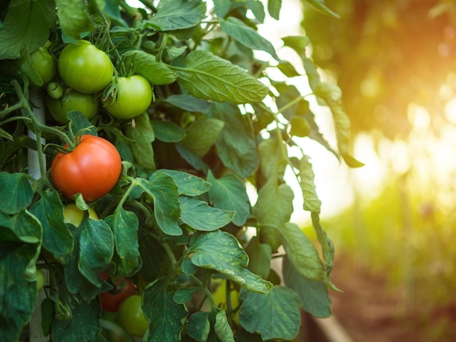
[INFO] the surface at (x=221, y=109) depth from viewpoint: 101.0cm
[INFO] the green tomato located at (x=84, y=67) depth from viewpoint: 79.0cm
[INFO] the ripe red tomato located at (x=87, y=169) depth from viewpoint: 76.2cm
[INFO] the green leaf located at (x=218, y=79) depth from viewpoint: 86.8cm
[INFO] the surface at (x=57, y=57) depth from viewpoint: 83.3cm
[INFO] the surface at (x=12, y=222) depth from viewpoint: 72.0cm
